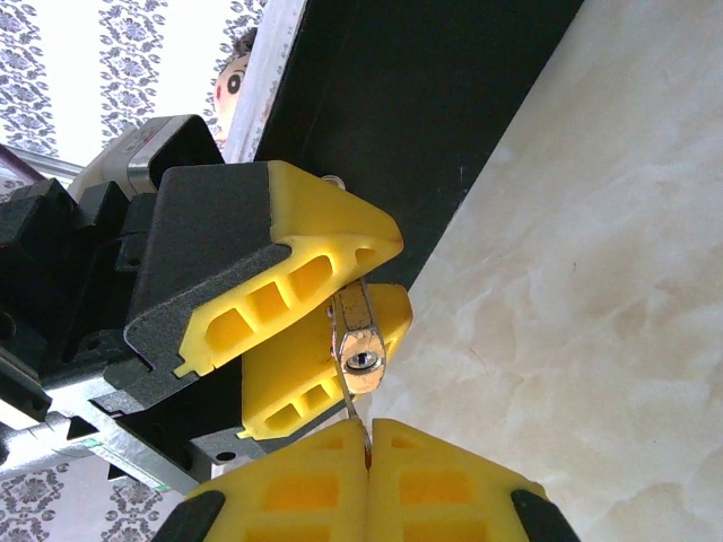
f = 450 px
1. I'd like the distance from the camera to the silvery key at pixel column 362, row 344.
A. 10.9 centimetres B. 18.6 centimetres
A
2. I'd like the distance from the camera to the spot at pixel column 322, row 398.
A. 13.7 centimetres B. 2.1 centimetres C. 7.4 centimetres D. 4.0 centimetres
A
3. I'd like the distance from the camera to the spot at pixel column 35, row 505.
A. 37.9 centimetres B. 59.7 centimetres
B
4. I'd like the distance from the camera to the spot at pixel column 88, row 361.
A. 5.5 centimetres B. 9.1 centimetres
B
5. I'd like the distance from the camera to the spot at pixel column 684, row 341.
A. 9.7 centimetres B. 4.5 centimetres C. 21.2 centimetres D. 2.0 centimetres
A
6. I'd like the distance from the camera to the spot at pixel column 42, row 247.
A. 10.1 centimetres B. 3.3 centimetres C. 5.7 centimetres D. 17.9 centimetres
A
7. farther from camera: the spot at pixel column 602, row 112 than the spot at pixel column 84, row 148?
A. Yes B. No
B
